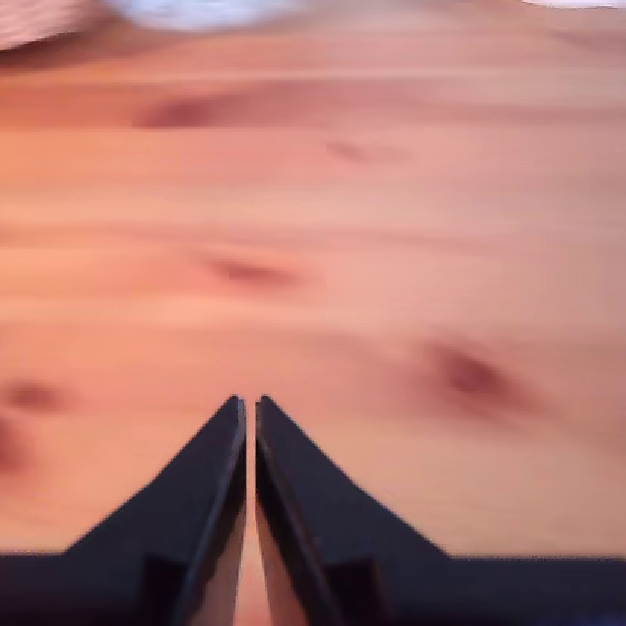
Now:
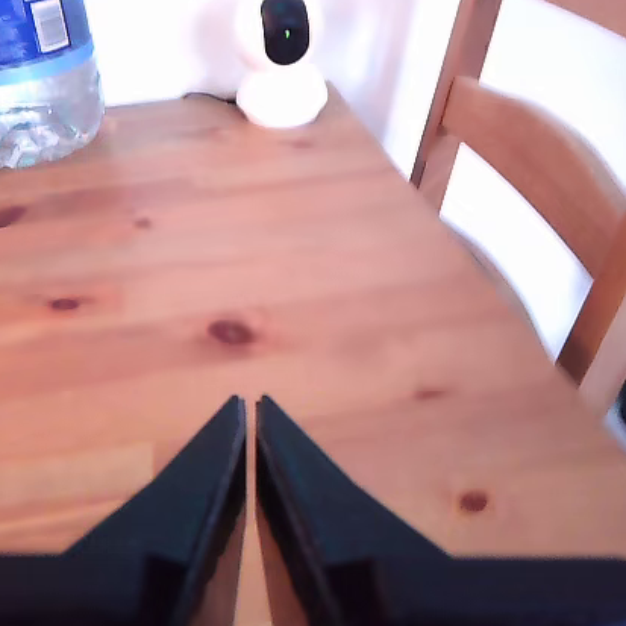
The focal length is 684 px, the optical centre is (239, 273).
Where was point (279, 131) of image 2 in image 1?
[548, 13]
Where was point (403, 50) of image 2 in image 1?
out of view
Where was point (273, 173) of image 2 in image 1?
[537, 90]
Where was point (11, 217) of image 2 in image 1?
[181, 114]
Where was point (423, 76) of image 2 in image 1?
out of view
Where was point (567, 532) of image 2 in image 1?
out of view
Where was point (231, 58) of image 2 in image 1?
out of view
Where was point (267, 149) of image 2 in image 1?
[529, 44]
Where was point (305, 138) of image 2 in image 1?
[586, 32]
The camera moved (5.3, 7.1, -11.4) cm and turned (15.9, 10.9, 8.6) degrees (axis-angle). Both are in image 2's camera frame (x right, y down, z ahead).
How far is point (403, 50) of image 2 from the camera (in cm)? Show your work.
Match in image 1: out of view, so can't triangulate
Depth ≈ 68.1 cm
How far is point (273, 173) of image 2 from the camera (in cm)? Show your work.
Match in image 1: (537, 90)
Lens distortion: small
Without the rotation = (537, 90) rotated by (-15.9, -10.9, -8.6) degrees = (370, 260)
Shift in x = 370 − 273 = 97 px
Pixels from centre = 370 − 239 = 131 px
Depth = (focal length × move right − pixels from centre × move ahead) ÷ shift = (684 × 5.3 − 131 × (-11.4)) ÷ 97 = (3625.2 − (-1493.4)) ÷ 97 = 5118.6 ÷ 97 = 52.8 cm
